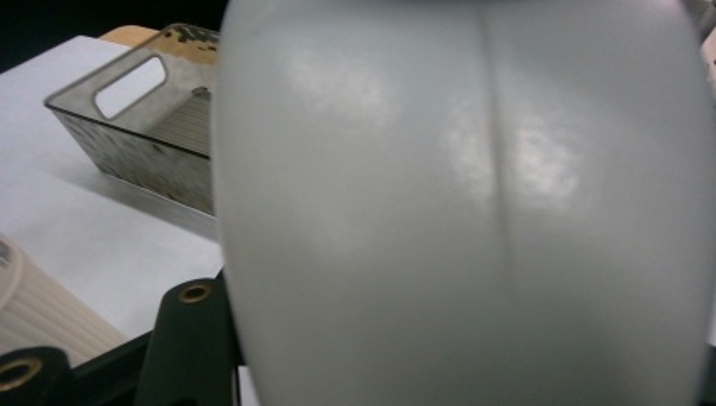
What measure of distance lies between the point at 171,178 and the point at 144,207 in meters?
0.054

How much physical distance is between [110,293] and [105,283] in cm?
1.1

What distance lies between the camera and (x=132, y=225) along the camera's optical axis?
0.305 metres

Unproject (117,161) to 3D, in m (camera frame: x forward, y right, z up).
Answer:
(0.311, -0.205, 0.035)

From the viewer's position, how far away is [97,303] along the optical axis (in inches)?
10.25

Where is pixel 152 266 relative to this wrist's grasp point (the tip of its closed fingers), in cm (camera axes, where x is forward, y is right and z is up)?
(16.7, -16.5, -4.2)

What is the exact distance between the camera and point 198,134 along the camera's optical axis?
37.6 cm

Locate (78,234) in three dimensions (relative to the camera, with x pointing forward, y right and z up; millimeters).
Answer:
(300, -230, -26)

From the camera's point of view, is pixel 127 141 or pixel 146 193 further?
pixel 146 193

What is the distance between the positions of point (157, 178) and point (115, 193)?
6.2 centimetres

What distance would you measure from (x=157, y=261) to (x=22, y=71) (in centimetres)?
39.2

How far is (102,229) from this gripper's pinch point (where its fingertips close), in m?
0.293

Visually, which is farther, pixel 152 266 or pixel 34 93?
pixel 34 93

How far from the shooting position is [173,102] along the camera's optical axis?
403mm

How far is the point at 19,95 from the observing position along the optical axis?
43.1 centimetres

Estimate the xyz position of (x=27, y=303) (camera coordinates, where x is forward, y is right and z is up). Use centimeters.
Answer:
(15.1, -13.7, -4.2)

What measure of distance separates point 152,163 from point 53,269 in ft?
0.363

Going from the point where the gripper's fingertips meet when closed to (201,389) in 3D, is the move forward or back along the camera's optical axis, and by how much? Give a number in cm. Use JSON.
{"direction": "back", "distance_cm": 5.8}

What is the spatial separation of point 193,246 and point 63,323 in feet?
0.406

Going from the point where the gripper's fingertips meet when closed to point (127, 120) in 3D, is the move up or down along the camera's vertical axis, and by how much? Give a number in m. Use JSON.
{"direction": "up", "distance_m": 0.087}

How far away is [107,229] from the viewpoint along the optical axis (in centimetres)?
30.3

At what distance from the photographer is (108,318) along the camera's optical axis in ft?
0.830

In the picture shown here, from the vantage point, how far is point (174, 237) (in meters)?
0.297

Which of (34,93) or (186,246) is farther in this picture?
(34,93)

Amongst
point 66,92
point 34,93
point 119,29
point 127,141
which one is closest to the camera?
point 127,141

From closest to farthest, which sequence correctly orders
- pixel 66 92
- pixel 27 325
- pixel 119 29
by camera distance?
pixel 27 325 → pixel 66 92 → pixel 119 29

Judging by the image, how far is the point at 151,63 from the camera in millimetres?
472
